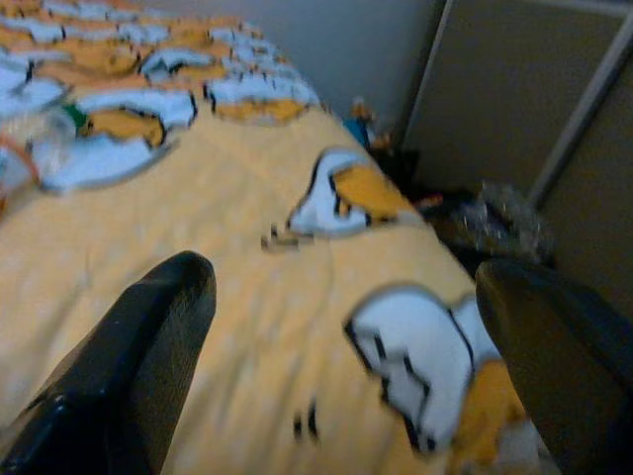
[request] checking depth order, pixel (458, 459) or pixel (169, 433) nearer the camera?
[reply] pixel (169, 433)
[request] Say the depth of pixel (367, 345).
[reply] 10.3 in
[request] So which is further, pixel (165, 94) or pixel (391, 277)?
[reply] pixel (165, 94)
[request] Pixel (176, 295) or pixel (226, 30), which one's closer?
[reply] pixel (176, 295)
[request] What's the as-the-crow-flies distance from pixel (458, 459) to pixel (226, 30)?
[reply] 37.8 in
